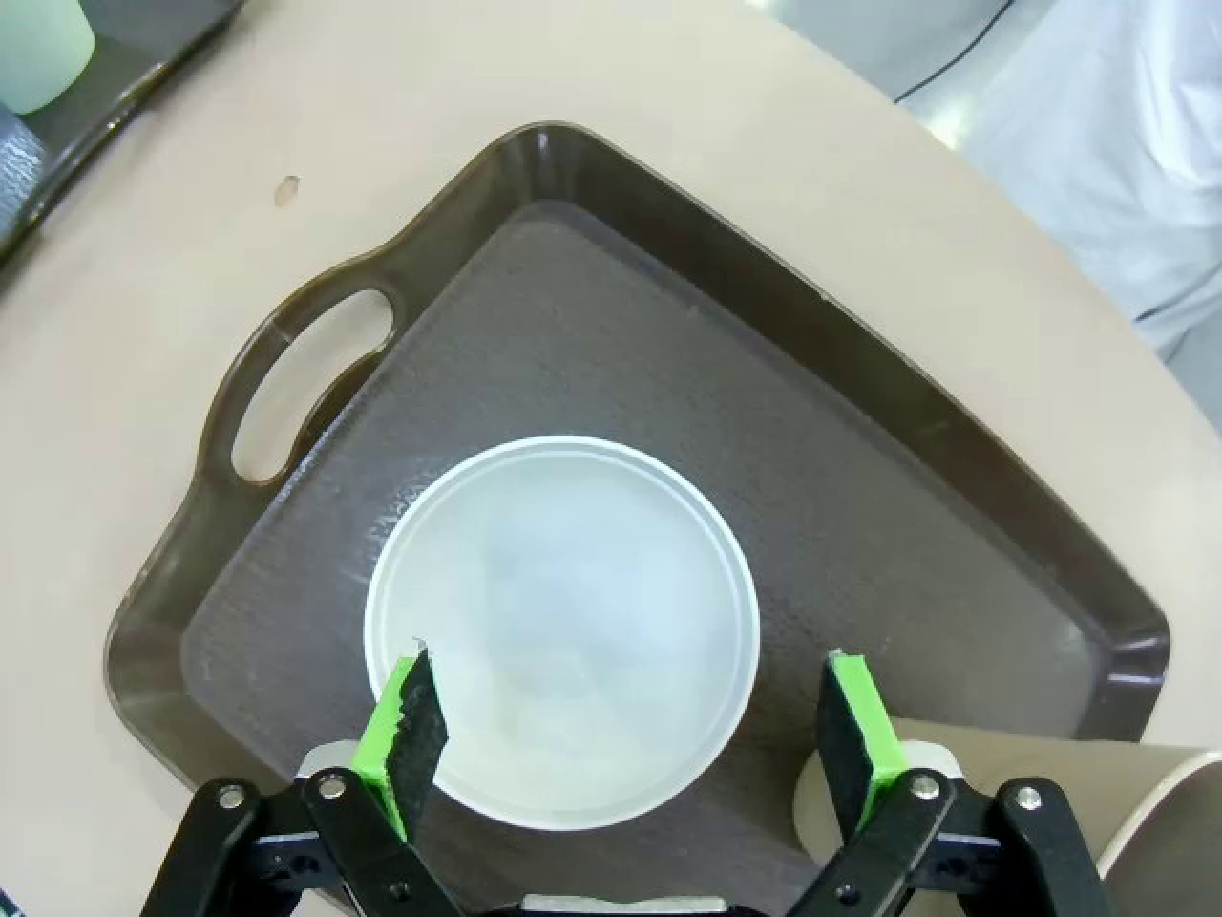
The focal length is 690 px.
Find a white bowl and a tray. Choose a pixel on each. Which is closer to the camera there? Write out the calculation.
White bowl: at (569, 581), depth ≈ 23.0 cm
Tray: at (569, 297), depth ≈ 26.2 cm
Comparison: 23.0 < 26.2
Closer to the camera: white bowl
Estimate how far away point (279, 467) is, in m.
0.234
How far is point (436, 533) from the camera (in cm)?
20.1
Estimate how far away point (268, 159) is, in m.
0.257
